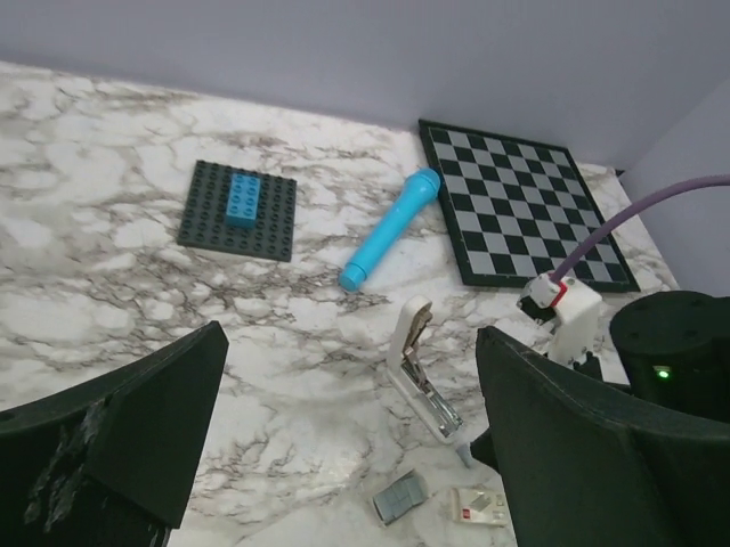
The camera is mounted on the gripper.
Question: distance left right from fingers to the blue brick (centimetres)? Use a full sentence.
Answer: The sideways correction needed to align the end effector with the blue brick is 13.8cm left.

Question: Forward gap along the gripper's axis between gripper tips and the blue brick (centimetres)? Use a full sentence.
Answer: Along the tool axis, the blue brick sits beyond the tool tip by 31.1cm.

